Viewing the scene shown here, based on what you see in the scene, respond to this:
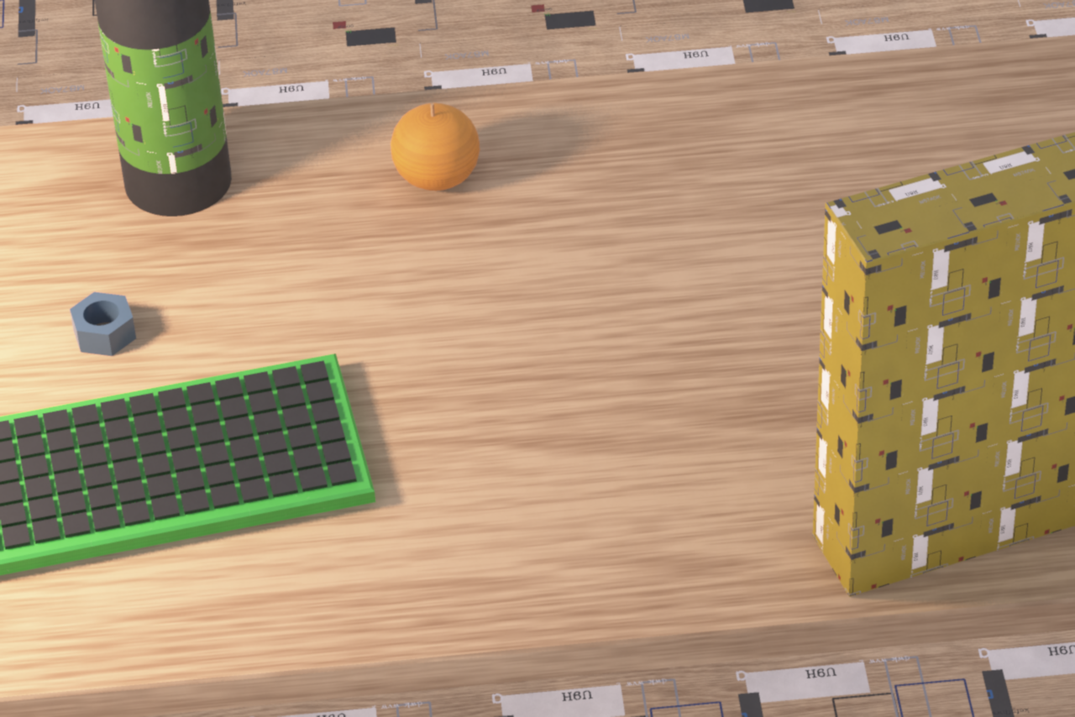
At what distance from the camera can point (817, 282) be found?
225.0cm

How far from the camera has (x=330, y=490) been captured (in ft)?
6.91

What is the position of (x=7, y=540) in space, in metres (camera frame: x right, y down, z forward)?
(-0.333, 0.114, 2.081)

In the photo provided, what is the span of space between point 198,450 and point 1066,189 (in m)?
0.60

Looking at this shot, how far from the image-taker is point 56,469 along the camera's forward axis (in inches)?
83.62

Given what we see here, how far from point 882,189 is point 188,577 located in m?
0.51

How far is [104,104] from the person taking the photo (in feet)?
11.28

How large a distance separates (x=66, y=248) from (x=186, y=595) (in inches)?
13.40

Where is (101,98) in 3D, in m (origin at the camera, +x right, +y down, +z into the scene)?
(-0.454, -0.270, 3.446)

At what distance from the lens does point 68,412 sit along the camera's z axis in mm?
2165

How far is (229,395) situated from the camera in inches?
85.31

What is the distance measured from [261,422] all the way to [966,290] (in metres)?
0.50

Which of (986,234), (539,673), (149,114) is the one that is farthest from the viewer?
(149,114)

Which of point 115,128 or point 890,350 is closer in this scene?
point 890,350

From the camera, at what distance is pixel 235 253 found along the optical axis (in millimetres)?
2290

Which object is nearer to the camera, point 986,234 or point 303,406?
point 986,234

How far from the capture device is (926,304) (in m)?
1.89

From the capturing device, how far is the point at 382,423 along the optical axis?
7.112 feet

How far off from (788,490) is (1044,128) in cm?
40.0

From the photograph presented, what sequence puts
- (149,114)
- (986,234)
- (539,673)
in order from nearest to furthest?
(986,234) < (539,673) < (149,114)

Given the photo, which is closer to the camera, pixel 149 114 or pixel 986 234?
pixel 986 234

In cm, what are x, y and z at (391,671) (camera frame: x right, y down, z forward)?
(-8.9, 19.1, 202.6)

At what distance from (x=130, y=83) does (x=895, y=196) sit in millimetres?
602
